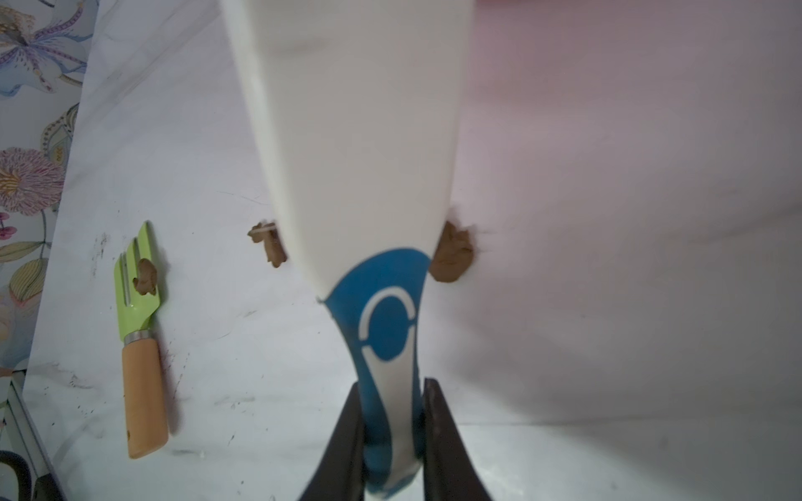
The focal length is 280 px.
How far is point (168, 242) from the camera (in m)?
0.250
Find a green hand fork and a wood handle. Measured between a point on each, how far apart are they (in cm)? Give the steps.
Green hand fork: pixel (143, 390), depth: about 21.4 cm
Wood handle: pixel (146, 414), depth: about 20.8 cm
Difference across the image: about 1.6 cm
Depth difference = 21.4 - 20.8 = 0.6 cm
Distance = sqrt(difference across the image^2 + depth difference^2) = sqrt(1.6^2 + 0.6^2) = 1.7 cm
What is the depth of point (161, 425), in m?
0.212
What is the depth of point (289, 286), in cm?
17.7
